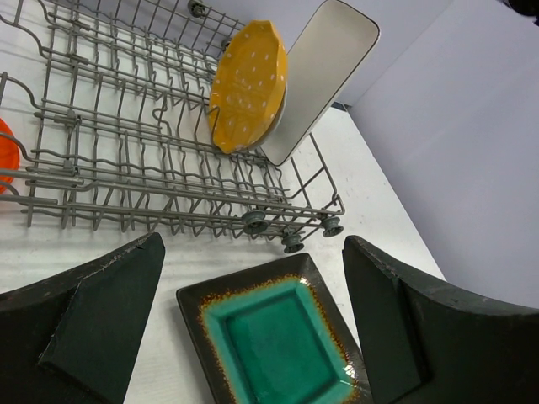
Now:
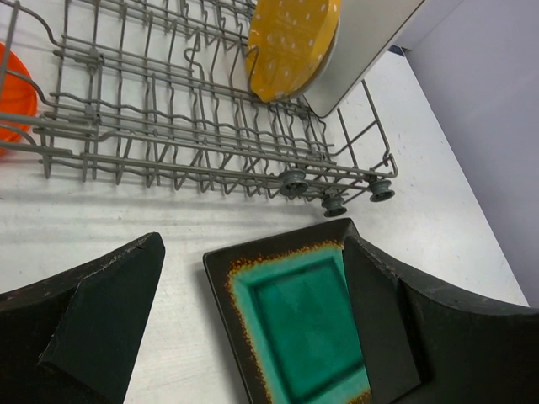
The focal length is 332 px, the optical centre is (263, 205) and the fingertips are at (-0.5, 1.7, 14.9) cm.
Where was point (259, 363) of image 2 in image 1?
[231, 390]
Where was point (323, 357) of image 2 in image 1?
[291, 382]
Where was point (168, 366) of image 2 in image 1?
[145, 400]
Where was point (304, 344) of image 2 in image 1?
[272, 371]
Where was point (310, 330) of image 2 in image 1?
[277, 358]
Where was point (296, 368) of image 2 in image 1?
[266, 393]
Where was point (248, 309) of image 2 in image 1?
[219, 340]
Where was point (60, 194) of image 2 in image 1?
[39, 242]
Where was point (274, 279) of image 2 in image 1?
[242, 312]
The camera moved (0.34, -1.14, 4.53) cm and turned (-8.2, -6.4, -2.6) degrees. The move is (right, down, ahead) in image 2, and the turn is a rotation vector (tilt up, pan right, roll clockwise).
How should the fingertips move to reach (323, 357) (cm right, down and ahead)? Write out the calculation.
In image 1: (291, 382)
Lens distortion: small
Without the rotation = (291, 382) rotated by (8.2, 6.4, 2.6) degrees = (319, 329)
Shift in y = 329 − 357 = -28 px
Pixels from centre = 329 − 205 = 124 px
Depth = (focal length × move down − pixels from centre × move ahead) ÷ shift = (332 × (-1.14) − 124 × 4.53) ÷ (-28) = (-378.48 − 561.72) ÷ (-28) = -940.2 ÷ (-28) = 33.6 cm
Right of the camera ≈ 6.2 cm
Down from the camera ≈ 15.6 cm
Offset = (right, down, depth) − fingertips = (6.2, 15.6, 33.6) − (-0.5, 1.7, 14.9) = (6.7, 13.9, 18.7) cm
Between the fingers? no
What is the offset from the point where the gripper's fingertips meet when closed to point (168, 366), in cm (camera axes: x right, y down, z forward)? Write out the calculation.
In image 1: (145, 400)
Lens distortion: small
Without the rotation = (145, 400) rotated by (8.2, 6.4, 2.6) degrees = (185, 332)
Shift in y = 332 − 366 = -34 px
Pixels from centre = 332 − 205 = 127 px
Depth = (focal length × move down − pixels from centre × move ahead) ÷ shift = (332 × (-1.14) − 127 × 4.53) ÷ (-34) = (-378.48 − 575.31) ÷ (-34) = -953.79 ÷ (-34) = 28.1 cm
Right of the camera ≈ -8.1 cm
Down from the camera ≈ 13.8 cm
Offset = (right, down, depth) − fingertips = (-8.1, 13.8, 28.1) − (-0.5, 1.7, 14.9) = (-7.6, 12.1, 13.2) cm
Between the fingers? no
